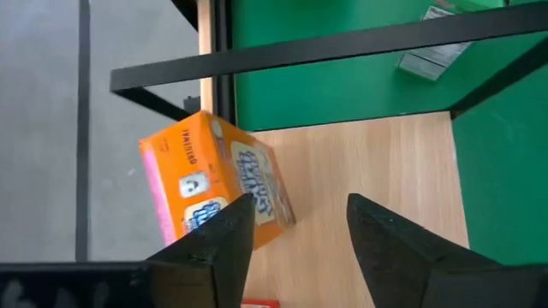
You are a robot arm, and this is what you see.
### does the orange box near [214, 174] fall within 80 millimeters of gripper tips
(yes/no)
Yes.

